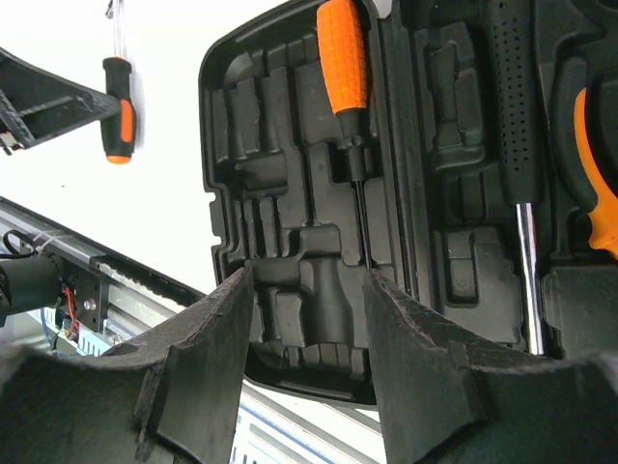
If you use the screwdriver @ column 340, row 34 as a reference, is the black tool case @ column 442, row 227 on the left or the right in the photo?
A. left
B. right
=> B
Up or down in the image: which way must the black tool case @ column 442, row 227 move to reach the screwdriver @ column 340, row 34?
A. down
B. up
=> B
